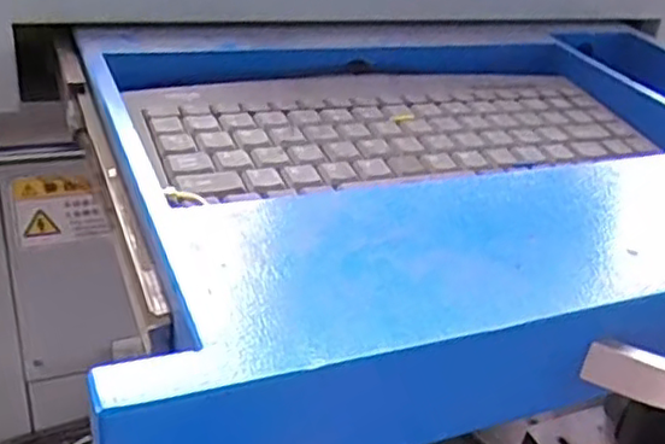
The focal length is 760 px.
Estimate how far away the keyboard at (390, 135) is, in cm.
43.0
